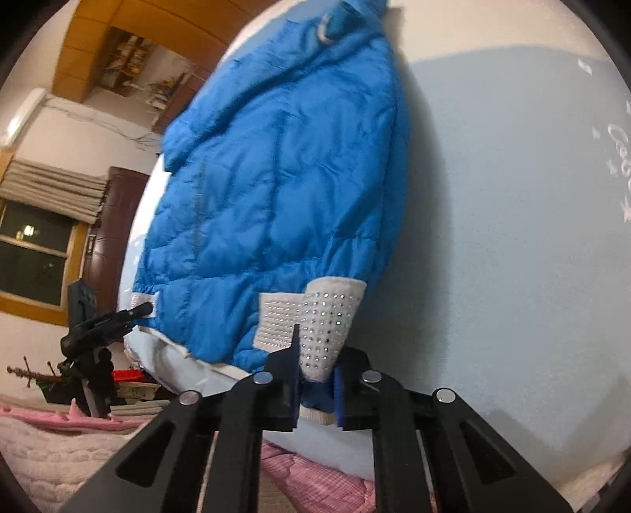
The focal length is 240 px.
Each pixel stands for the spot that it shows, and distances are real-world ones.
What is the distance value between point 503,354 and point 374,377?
2.94 inches

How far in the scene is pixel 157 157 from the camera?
2.201 metres

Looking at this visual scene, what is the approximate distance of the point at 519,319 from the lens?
0.087 meters

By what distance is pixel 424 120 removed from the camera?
0.450 ft

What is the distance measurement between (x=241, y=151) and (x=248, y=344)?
17.5 centimetres

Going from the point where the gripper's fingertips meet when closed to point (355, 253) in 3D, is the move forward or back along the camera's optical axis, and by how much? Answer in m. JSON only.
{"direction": "back", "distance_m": 0.021}

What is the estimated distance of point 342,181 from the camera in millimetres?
127

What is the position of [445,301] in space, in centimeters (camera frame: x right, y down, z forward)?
(6.8, 1.8, 11.3)

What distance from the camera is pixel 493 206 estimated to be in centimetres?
10.4

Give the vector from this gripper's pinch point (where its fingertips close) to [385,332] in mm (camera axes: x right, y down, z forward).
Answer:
(39, 1, 2)

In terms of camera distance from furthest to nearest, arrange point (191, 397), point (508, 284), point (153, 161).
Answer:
1. point (153, 161)
2. point (508, 284)
3. point (191, 397)

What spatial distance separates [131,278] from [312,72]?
2.347ft

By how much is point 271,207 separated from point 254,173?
0.146 ft

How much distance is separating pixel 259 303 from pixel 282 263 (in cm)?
3.3

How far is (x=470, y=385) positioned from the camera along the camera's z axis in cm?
9.5

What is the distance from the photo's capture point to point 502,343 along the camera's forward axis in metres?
0.090

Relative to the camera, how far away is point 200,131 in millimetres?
284

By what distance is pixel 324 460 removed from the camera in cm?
13.2

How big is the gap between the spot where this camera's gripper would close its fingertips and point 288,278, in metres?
0.042

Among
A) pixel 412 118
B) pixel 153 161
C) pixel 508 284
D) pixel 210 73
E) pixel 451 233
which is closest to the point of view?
pixel 508 284

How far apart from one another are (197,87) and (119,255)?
1.870 meters

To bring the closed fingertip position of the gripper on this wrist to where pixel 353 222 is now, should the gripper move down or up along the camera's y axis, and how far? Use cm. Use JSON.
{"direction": "up", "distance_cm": 5.7}

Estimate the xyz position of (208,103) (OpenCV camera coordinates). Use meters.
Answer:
(-0.165, -0.251, 0.282)

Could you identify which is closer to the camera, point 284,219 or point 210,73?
point 284,219

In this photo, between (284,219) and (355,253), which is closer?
(355,253)

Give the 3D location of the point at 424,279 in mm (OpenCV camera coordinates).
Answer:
(59, 7, 123)

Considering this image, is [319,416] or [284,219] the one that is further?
[284,219]
